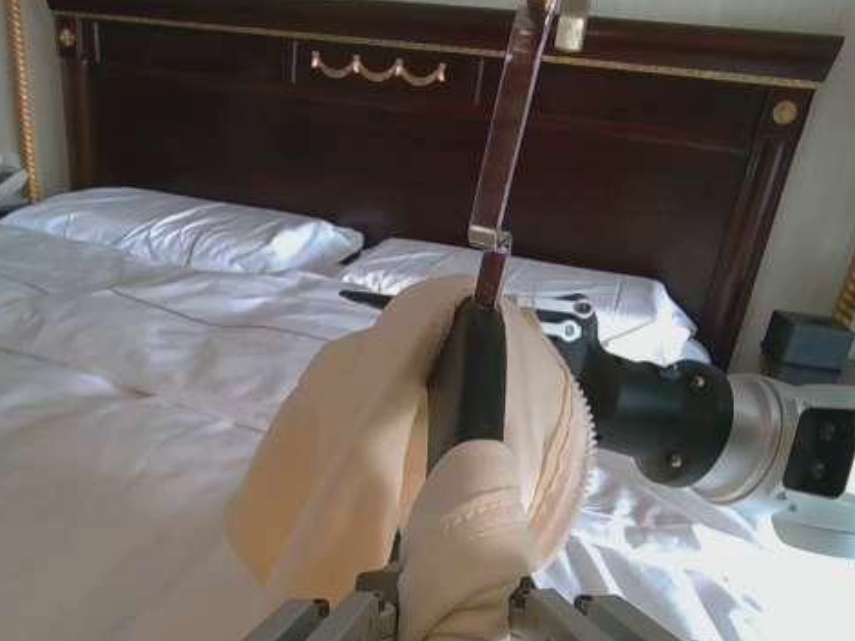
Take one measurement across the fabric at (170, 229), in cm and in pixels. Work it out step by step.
Actual span ≈ 80.1 cm
Edges: (27, 206), (345, 257)
Span in pixels = √((345 − 27)² + (257 − 206)²) = 322 px
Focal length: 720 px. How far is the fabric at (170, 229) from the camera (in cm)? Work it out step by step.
Depth = focal length × actual span / span in pixels = 720 × 80.1 / 322 = 179.1 cm
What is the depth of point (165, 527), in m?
0.68
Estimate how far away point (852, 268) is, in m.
1.55
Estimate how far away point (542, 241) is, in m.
1.73
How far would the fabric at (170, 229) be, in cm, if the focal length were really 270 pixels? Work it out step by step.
Depth = focal length × actual span / span in pixels = 270 × 80.1 / 322 = 67.2 cm
